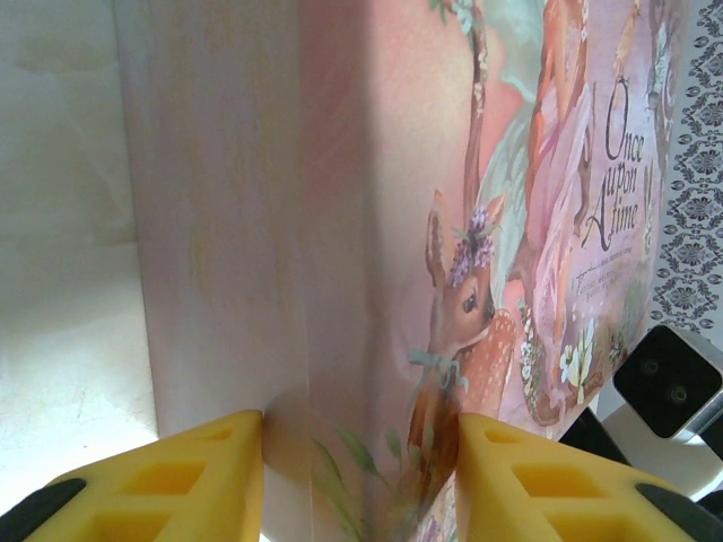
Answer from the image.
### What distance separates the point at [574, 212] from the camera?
12.5 centimeters

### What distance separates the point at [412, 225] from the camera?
6.7 centimeters

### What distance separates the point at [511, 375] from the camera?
10.6 centimeters

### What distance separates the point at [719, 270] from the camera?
57.3 centimeters

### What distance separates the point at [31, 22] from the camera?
9.6 centimeters

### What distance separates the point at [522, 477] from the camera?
7.1 centimeters

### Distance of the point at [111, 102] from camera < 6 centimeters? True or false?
False

